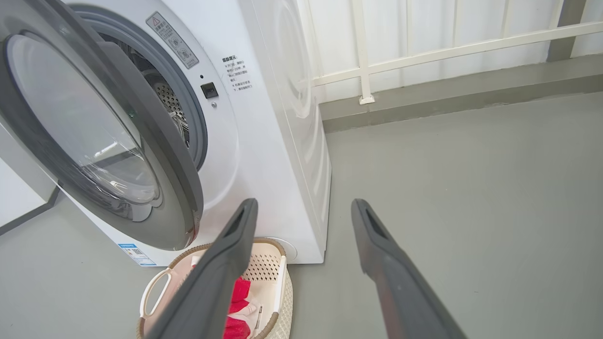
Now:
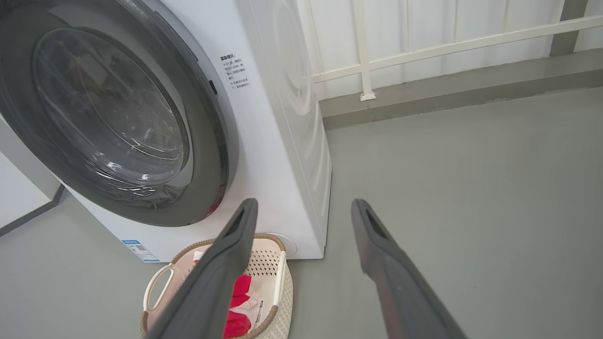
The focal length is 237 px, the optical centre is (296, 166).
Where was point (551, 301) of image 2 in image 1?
[554, 306]
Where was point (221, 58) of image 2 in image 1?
[223, 60]
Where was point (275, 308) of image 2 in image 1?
[276, 314]
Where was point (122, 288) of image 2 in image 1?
[117, 293]
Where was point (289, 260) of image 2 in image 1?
[289, 264]
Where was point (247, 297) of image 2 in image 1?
[246, 303]
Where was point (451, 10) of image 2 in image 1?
[450, 15]
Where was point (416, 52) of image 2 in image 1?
[415, 57]
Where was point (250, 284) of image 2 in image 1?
[249, 289]
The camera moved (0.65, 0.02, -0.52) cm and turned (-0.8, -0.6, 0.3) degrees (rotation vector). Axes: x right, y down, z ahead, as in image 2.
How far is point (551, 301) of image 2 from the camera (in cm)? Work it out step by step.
Same point in image 1: (554, 306)
Lens distortion: too large to triangulate
Estimated depth ≈ 35.8 cm
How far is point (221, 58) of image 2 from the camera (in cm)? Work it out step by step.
Same point in image 1: (223, 60)
Lens distortion: small
Without the rotation = (223, 60) rotated by (0.8, 0.6, -0.3) degrees = (225, 57)
Shift in x = 225 − 221 = 4 px, too small to triangulate
Estimated depth ≈ 33.2 cm
